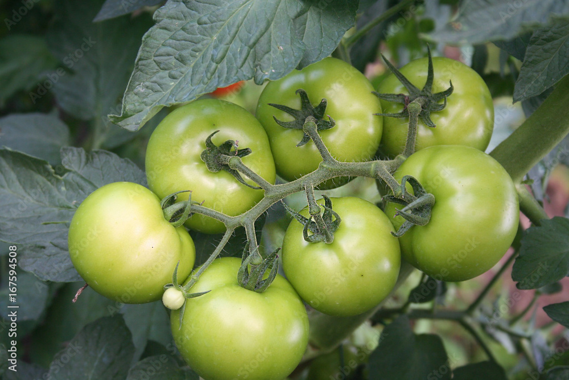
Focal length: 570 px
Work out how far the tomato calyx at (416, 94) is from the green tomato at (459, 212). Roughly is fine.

They're about 73 mm apart.

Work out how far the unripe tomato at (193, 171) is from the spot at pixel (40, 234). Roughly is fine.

They're about 107 mm apart.

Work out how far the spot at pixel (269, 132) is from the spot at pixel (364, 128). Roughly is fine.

They're about 54 mm apart.

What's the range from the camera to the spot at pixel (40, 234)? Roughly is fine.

The spot at pixel (40, 234) sits about 335 mm away.

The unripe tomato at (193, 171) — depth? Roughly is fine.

About 300 mm from the camera.

